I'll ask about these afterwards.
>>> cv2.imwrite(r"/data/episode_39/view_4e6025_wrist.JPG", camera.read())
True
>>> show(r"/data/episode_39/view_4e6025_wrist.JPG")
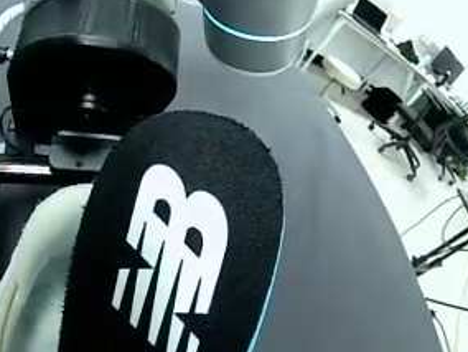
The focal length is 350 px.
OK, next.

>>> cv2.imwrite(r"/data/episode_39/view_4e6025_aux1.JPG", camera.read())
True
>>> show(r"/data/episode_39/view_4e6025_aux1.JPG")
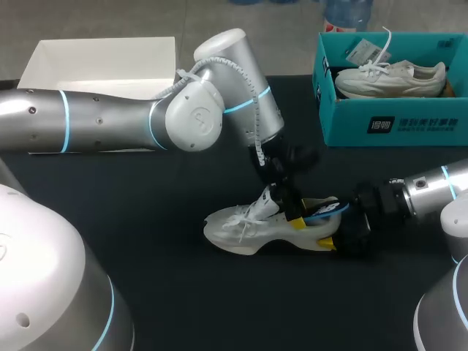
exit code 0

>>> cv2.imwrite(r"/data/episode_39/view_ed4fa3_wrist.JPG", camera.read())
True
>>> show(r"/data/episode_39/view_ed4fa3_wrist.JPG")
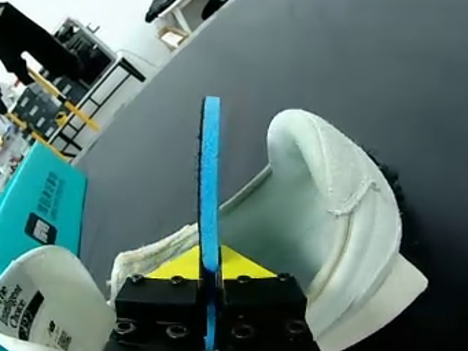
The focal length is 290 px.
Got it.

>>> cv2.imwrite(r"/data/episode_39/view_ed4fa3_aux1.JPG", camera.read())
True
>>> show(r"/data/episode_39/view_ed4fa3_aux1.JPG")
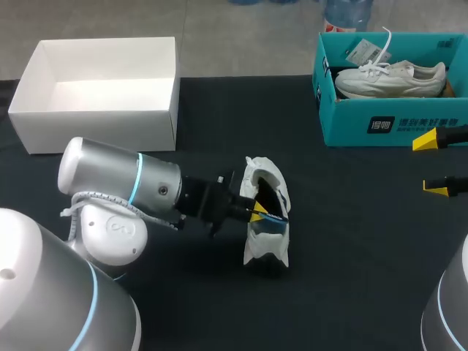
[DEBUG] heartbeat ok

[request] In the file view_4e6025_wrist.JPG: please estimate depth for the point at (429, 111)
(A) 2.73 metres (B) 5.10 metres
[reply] (A) 2.73 metres
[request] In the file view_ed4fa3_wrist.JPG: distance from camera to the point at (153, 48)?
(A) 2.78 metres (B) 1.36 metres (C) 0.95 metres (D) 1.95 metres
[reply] (A) 2.78 metres
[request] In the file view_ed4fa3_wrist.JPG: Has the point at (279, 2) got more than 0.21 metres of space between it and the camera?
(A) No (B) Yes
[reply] (B) Yes
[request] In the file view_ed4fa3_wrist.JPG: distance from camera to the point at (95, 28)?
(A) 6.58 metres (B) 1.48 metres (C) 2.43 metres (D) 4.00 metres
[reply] (C) 2.43 metres
